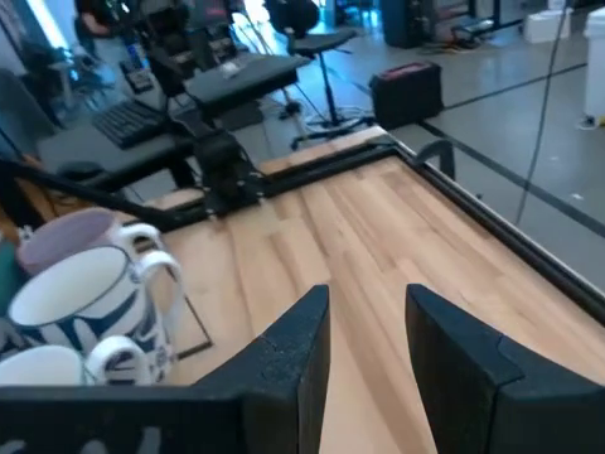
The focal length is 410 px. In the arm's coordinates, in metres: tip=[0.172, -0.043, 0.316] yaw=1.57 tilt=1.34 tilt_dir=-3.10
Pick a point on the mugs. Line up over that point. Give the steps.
Mugs: at (83, 303)
Going straight down, the gripper lands: below the image
Offset right in the image ≈ -0.199 m
Offset up in the image ≈ 0.120 m
Image right, in the arm's axes = (cos(yaw), sin(yaw)) = (cos(1.57), sin(1.57)) = (0.001, 1.000)
Image up, in the arm's axes = (-sin(yaw), cos(yaw)) = (-1.000, 0.001)
Move = offset right * image right + offset up * image up = -0.199 * (0.001, 1.000) + 0.120 * (-1.000, 0.001) = (-0.120, -0.199) m
New position = tip + move = (0.172, -0.043) + (-0.120, -0.199) = (0.052, -0.242) m
Length of the move = sqrt((-0.120)^2 + (-0.199)^2) = 0.232 m
Lined up before the move (within 0.02 m)? 0.232 >= 0.02, so no
